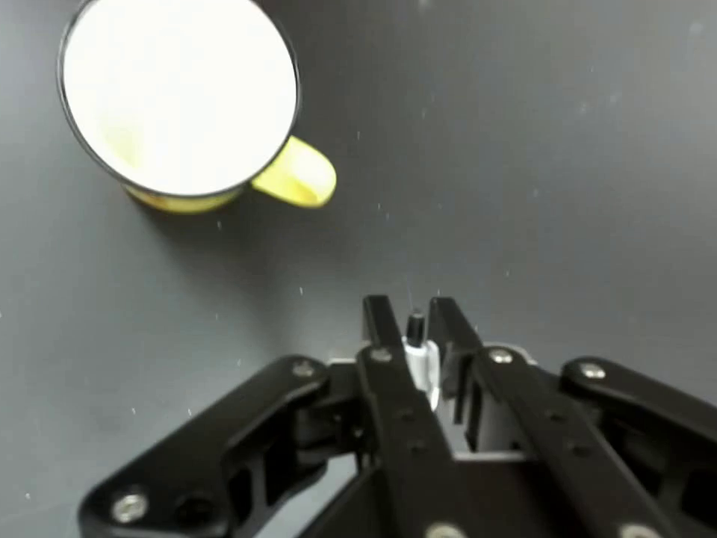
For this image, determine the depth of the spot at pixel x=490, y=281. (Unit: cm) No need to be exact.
Around 36 centimeters
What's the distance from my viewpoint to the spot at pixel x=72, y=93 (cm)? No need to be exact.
Around 21 centimeters
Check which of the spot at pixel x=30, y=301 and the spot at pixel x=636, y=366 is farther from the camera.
The spot at pixel x=636, y=366
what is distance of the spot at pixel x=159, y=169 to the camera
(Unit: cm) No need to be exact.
Around 24 centimeters
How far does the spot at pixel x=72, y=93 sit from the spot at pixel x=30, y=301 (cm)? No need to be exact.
Around 12 centimeters
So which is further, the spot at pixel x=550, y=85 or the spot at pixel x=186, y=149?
The spot at pixel x=550, y=85
